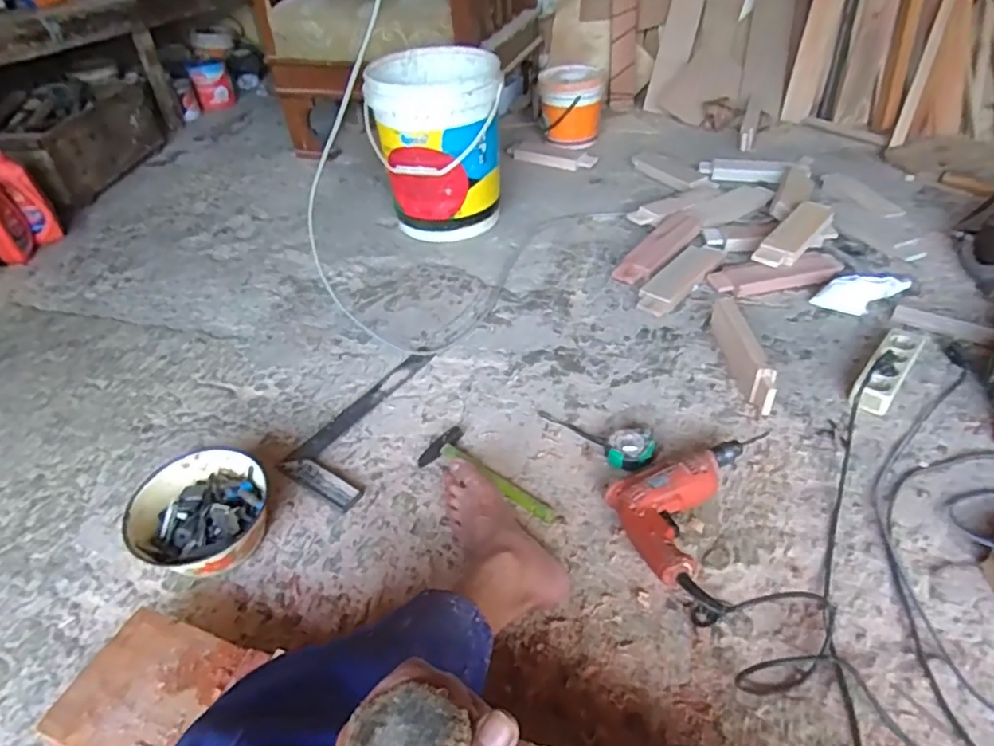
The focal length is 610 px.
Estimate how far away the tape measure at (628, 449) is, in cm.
93.7
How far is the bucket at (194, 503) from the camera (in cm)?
86.6
